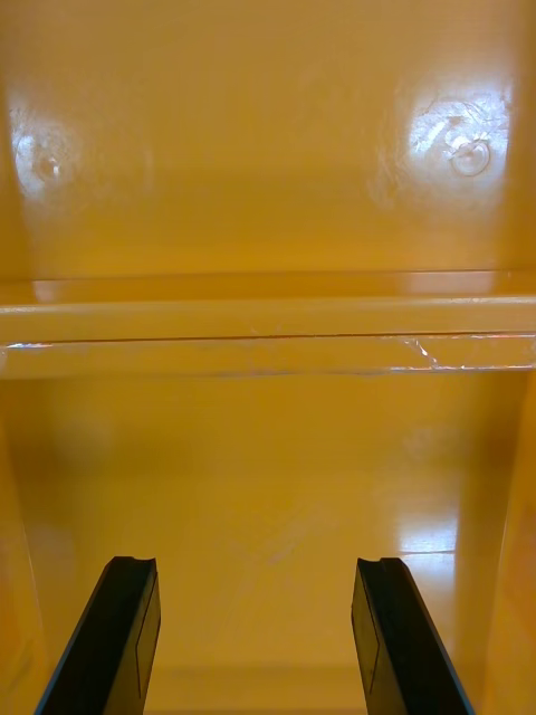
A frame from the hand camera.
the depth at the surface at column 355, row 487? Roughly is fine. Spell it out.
Twenty-seven centimetres.
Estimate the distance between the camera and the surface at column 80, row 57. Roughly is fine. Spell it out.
Twenty-one centimetres.
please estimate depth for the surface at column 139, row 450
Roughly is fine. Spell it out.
Twenty-six centimetres.
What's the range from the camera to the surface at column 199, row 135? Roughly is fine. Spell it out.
Twenty-one centimetres.
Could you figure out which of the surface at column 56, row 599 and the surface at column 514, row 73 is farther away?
The surface at column 56, row 599.
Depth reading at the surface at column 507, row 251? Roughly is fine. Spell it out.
Twenty-three centimetres.
